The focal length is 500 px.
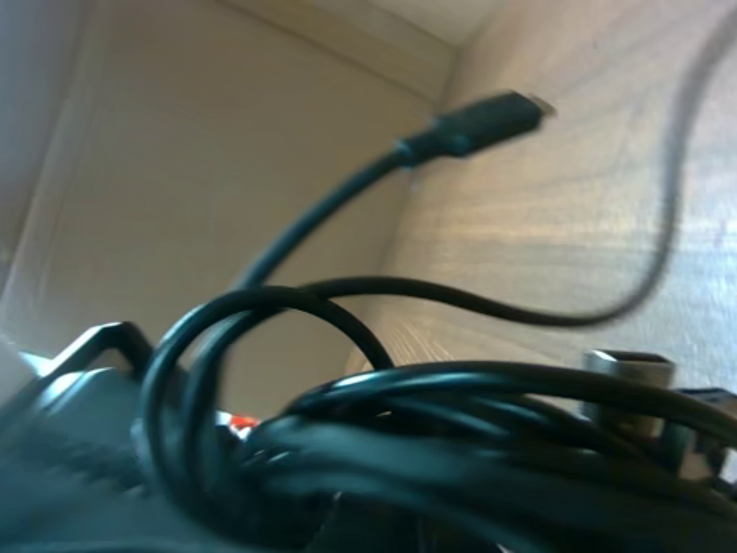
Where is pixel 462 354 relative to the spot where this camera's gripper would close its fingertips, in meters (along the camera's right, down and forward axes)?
(0.082, 0.038, 0.366)

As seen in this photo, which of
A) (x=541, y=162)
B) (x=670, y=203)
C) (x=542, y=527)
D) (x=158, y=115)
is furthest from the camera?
(x=158, y=115)

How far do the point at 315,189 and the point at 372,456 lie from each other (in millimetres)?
839

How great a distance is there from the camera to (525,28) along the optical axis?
0.58 m

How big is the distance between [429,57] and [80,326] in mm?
771

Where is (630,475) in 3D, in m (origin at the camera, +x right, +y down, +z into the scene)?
(0.036, 0.027, 0.065)

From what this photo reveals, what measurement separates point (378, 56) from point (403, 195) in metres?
0.25

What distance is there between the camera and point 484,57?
0.71 metres

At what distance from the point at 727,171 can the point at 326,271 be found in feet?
2.35

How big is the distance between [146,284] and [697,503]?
93.4 centimetres

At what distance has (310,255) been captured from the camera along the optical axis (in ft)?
2.95

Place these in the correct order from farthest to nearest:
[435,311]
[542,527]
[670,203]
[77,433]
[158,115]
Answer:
1. [158,115]
2. [435,311]
3. [670,203]
4. [77,433]
5. [542,527]

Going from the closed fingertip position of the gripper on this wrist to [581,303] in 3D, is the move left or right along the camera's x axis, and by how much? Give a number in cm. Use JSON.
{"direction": "right", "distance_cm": 13.1}

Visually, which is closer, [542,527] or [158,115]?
[542,527]

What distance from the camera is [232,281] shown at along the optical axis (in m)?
0.90

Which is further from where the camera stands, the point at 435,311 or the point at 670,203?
the point at 435,311

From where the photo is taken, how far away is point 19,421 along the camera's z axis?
0.403 ft

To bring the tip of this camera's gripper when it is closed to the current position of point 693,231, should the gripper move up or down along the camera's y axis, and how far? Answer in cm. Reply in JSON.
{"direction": "up", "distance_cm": 5.8}

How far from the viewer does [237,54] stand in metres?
0.86

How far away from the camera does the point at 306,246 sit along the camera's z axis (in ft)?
2.94

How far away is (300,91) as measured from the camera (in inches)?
34.33

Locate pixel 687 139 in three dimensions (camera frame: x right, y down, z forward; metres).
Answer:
(0.180, -0.078, 0.267)

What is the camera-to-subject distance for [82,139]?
0.86 m

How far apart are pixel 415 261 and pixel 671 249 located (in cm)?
46.4

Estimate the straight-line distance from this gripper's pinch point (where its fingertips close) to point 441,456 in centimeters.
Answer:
2.5

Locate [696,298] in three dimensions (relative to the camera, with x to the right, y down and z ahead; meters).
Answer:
(0.158, 0.011, 0.227)

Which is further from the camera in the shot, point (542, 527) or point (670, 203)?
point (670, 203)
